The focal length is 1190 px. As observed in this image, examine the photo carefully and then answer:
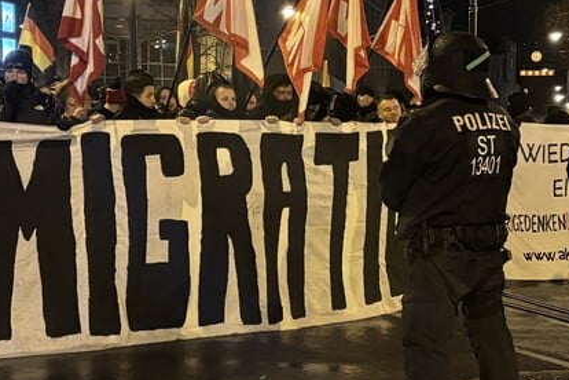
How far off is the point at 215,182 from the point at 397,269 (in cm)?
207

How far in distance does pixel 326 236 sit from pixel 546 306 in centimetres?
242

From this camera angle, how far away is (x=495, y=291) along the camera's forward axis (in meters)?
5.45

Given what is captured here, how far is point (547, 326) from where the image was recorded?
9.36m

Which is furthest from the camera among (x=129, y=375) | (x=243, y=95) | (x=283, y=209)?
(x=243, y=95)

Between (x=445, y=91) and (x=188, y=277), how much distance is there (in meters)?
3.53

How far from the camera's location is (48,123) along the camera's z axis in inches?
376

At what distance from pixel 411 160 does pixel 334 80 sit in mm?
31170

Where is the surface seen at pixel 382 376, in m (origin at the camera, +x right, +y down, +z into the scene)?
(0.60, 1.14, 7.30)

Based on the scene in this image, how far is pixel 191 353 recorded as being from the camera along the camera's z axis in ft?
26.1

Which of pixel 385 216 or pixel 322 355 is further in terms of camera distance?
pixel 385 216

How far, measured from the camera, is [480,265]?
532 centimetres

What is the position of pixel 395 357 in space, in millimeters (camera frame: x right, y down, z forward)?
(732, 1106, 7902)

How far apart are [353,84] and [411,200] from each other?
698cm

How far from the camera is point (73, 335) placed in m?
7.96

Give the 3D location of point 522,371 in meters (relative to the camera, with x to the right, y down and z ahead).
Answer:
(1.50, 1.14, 7.51)

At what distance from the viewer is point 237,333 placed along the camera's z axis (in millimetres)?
8597

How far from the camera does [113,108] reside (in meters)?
12.4

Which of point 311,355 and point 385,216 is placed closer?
point 311,355

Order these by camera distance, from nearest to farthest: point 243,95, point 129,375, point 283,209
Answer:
point 129,375 < point 283,209 < point 243,95

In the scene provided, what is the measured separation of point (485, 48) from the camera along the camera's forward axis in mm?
5383

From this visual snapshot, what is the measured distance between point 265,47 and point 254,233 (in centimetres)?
5458

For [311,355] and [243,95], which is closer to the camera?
[311,355]
